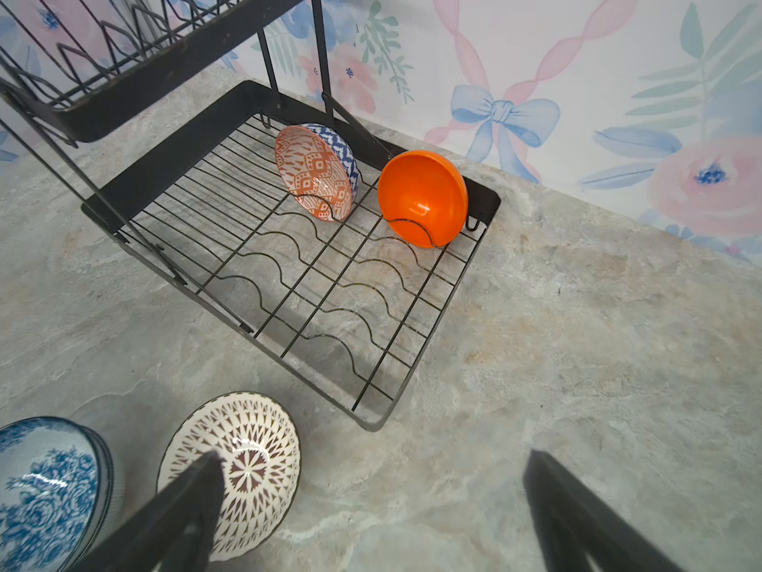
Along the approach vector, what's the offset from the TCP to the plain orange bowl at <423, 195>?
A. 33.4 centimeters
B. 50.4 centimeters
A
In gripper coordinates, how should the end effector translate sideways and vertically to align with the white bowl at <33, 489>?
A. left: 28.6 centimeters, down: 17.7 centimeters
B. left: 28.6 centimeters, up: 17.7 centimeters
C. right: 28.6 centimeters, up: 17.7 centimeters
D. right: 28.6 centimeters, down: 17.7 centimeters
A
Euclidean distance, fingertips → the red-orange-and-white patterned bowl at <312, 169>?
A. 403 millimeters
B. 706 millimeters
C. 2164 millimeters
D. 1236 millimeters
A
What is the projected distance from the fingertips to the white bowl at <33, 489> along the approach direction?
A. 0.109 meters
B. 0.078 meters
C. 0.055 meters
A
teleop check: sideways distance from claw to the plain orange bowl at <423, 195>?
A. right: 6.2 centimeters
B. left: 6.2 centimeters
A
